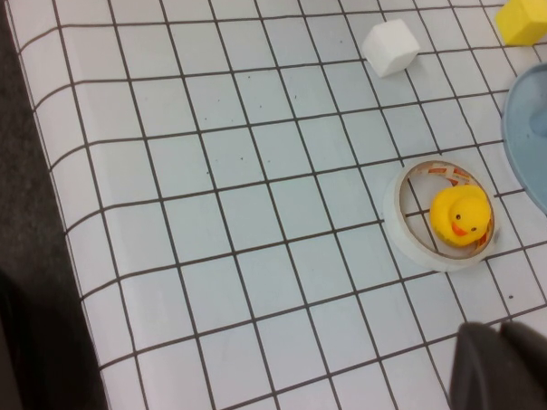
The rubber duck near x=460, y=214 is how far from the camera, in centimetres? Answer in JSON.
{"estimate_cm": 38.2}

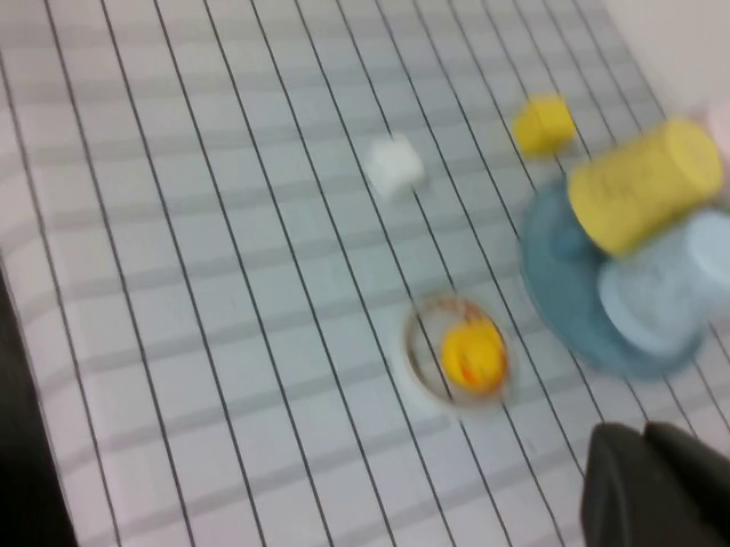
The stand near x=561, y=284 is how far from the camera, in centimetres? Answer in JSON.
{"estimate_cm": 51.6}

